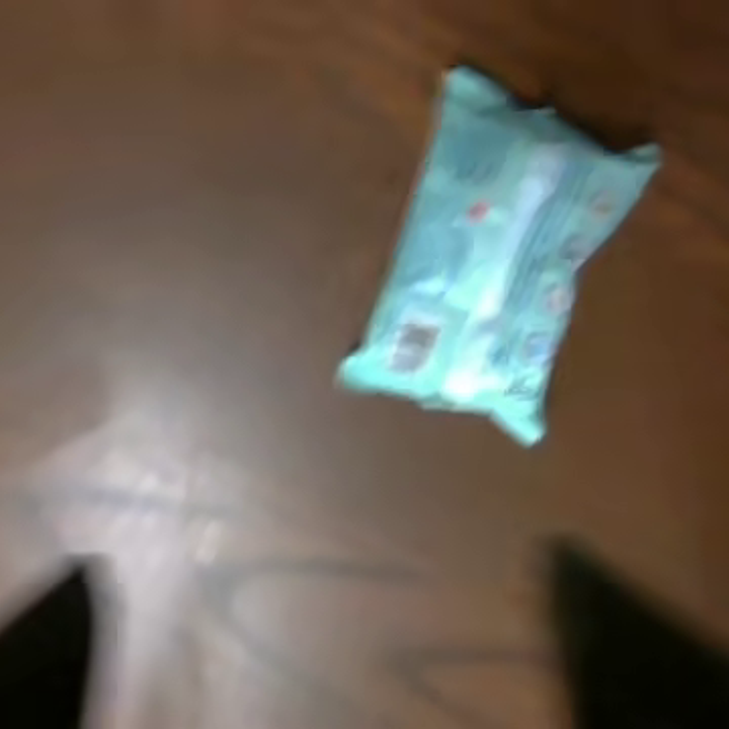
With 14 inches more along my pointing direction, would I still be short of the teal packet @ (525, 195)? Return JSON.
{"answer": false}
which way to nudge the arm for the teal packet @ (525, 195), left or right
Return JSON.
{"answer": "right"}
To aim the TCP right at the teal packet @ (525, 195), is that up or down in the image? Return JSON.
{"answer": "up"}
